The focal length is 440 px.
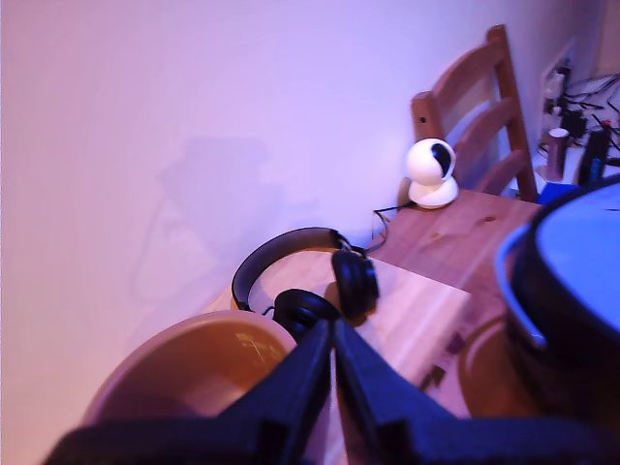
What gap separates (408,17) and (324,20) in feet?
0.669

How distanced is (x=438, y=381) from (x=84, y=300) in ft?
1.369

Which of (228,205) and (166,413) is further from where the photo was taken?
(228,205)

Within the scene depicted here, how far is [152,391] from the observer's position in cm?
38.4

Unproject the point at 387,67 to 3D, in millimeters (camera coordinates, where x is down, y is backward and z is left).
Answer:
(-281, -709, -106)

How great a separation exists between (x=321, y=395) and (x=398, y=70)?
718 millimetres

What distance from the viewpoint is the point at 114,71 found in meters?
0.409

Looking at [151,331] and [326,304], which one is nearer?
[326,304]

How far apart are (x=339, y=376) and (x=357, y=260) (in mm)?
352

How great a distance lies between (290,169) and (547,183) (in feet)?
2.933

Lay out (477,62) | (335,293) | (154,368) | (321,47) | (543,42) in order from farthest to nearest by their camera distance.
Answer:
1. (543,42)
2. (477,62)
3. (321,47)
4. (335,293)
5. (154,368)

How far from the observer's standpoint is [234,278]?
548mm

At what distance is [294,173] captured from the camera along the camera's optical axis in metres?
0.626

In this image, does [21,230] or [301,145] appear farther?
[301,145]

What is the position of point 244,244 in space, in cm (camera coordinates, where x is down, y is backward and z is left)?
(0.4, -59.5, 10.4)

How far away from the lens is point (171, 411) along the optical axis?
0.394m

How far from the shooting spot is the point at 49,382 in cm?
45.4

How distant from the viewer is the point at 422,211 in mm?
803

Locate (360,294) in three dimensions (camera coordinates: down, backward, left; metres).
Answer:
(0.055, -0.454, -0.041)

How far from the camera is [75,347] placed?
464 millimetres

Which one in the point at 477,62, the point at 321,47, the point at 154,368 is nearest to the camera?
the point at 154,368

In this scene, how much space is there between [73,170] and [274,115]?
0.828ft

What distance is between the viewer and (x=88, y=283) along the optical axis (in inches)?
17.98
